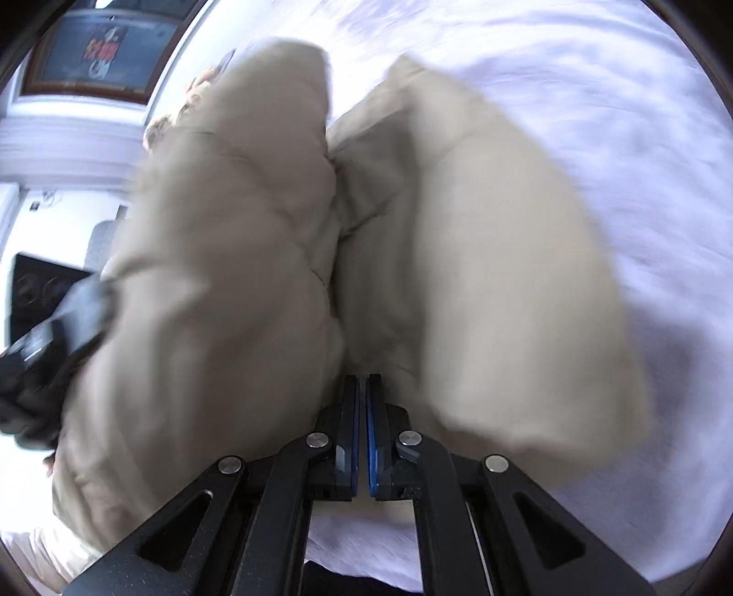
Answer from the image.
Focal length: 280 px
What's the z-distance of the point at (193, 454) from the camera?
(A) 6.9 cm (B) 14.5 cm
A
Length of the straight line joining the point at (485, 337) and the point at (188, 290)?
(A) 21.0 cm (B) 10.1 cm
B
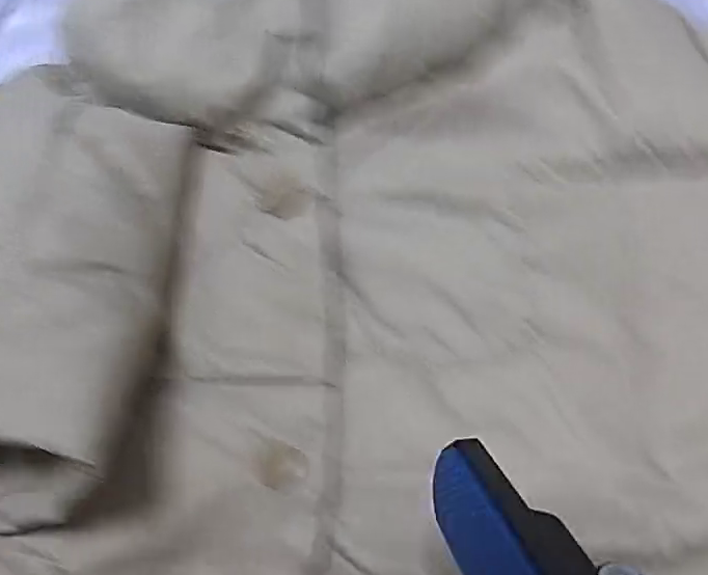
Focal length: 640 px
What's the z-distance of the point at (146, 64) from the camera?
(A) 124.2 cm (B) 73.8 cm (C) 26.0 cm (D) 43.8 cm
C
Length of the straight line joining the point at (445, 94) and the point at (704, 385)?
(A) 6.1 cm (B) 9.4 cm (C) 14.6 cm (D) 22.6 cm
C
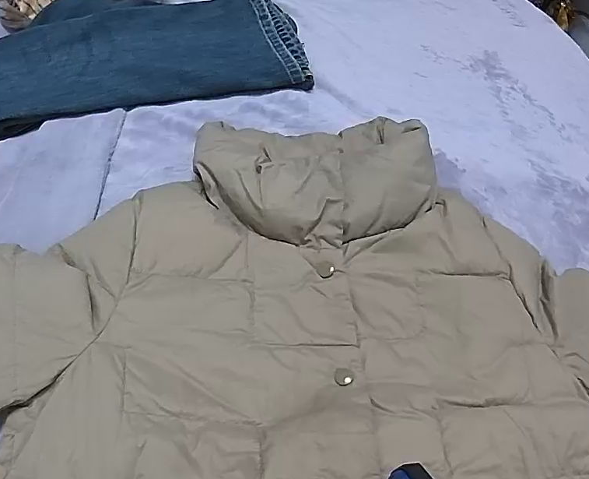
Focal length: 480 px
What's the z-distance of the point at (133, 195) from the camera?
(A) 105.6 cm (B) 48.9 cm
B
Length of the straight line joining the point at (289, 88) and the point at (29, 260)?
(A) 24.9 cm (B) 107.5 cm (C) 40.6 cm (D) 66.0 cm
C
